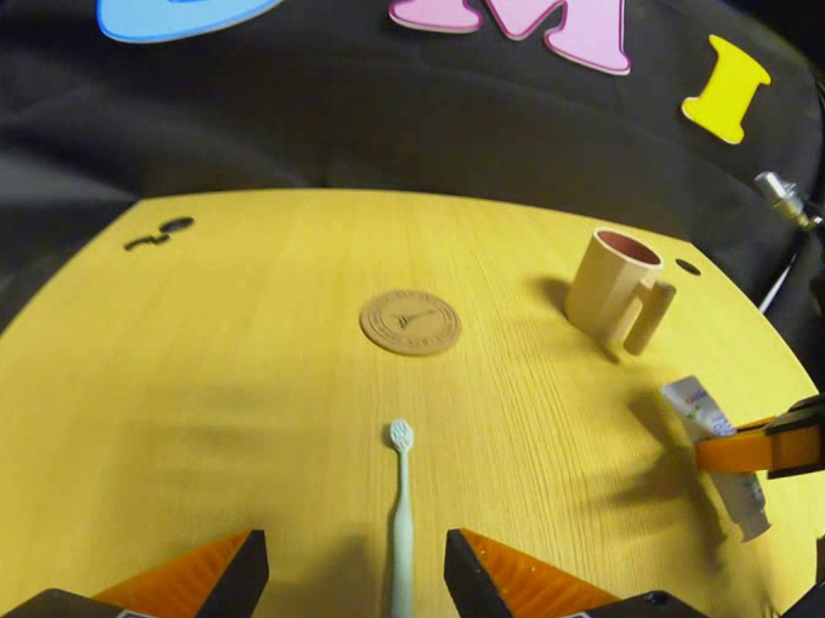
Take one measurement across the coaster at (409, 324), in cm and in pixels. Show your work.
True size ≈ 9.2 cm
Edges: (359, 323), (461, 323)
Size in the image = 461 - 359 = 102 px
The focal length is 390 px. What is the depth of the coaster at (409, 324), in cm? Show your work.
Depth = focal length · true size / size in the image = 390 · 9.2 / 102 = 35.2 cm
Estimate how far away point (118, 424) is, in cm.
24.6
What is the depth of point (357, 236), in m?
0.458
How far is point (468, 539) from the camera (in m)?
0.130
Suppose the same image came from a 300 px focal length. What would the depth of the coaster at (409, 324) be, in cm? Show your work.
Depth = focal length · true size / size in the image = 300 · 9.2 / 102 = 27.1 cm
